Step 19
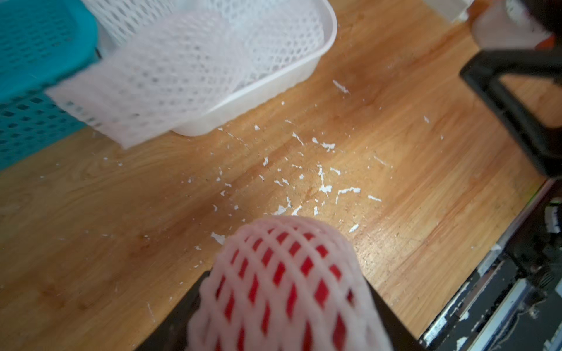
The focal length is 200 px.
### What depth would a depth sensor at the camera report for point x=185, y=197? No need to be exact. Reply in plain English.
That's 23 centimetres.

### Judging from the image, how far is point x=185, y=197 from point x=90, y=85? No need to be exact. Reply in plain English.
Best guess: 13 centimetres.

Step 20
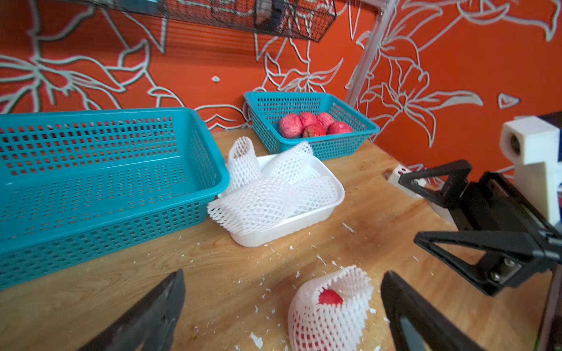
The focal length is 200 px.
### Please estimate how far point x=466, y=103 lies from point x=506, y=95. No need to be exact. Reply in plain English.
Roughly 8 centimetres in a straight line.

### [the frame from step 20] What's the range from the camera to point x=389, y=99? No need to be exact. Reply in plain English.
The depth is 75 centimetres.

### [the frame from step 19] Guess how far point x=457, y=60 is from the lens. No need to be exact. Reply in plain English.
Somewhere near 32 centimetres.

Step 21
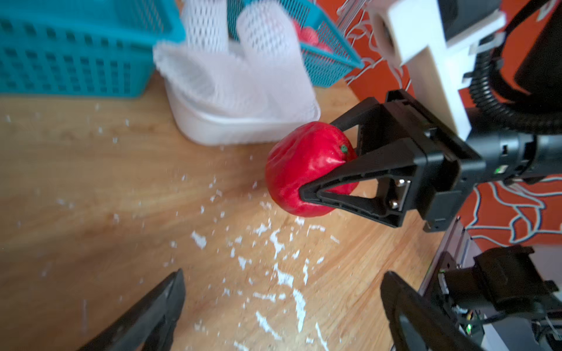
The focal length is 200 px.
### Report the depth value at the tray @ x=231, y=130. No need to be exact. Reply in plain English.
It's roughly 26 centimetres from the lens.

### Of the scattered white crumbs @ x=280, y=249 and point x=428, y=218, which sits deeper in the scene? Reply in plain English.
The scattered white crumbs @ x=280, y=249 is the more distant one.

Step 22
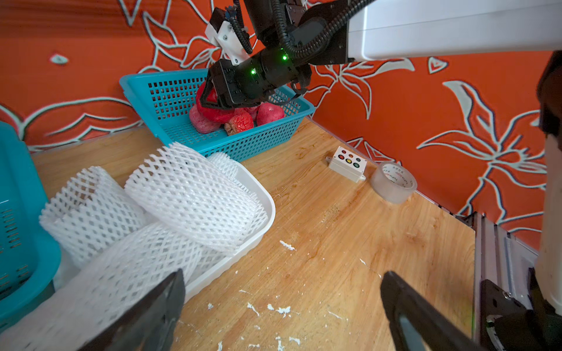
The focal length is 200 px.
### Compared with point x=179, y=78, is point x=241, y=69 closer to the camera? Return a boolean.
True

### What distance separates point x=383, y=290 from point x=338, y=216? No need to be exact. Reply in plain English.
Roughly 32 centimetres.

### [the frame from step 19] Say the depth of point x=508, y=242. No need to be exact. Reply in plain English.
I'd say 27 centimetres.

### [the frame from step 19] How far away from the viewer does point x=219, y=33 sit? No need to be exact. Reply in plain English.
17 centimetres, roughly.

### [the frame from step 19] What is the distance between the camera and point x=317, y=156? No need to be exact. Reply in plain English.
Close to 26 centimetres.

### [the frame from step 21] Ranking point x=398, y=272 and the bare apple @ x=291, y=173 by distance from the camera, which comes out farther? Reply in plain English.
Point x=398, y=272, it's more distant.

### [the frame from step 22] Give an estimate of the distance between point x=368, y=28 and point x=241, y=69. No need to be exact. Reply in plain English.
Somewhere around 18 centimetres.

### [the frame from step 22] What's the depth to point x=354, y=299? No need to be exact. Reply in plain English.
Somewhere near 30 centimetres.

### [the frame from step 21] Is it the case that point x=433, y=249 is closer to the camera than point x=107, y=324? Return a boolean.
False

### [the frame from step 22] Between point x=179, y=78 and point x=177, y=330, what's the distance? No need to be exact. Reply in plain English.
I get 46 centimetres.

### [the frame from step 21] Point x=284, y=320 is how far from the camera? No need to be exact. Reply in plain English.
It's about 22 centimetres away.

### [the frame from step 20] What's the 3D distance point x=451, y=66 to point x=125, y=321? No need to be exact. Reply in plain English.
~83 centimetres

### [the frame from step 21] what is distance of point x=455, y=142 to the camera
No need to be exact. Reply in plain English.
I'd estimate 14 centimetres.

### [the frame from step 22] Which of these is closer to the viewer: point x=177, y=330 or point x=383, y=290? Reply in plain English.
Going with point x=383, y=290.

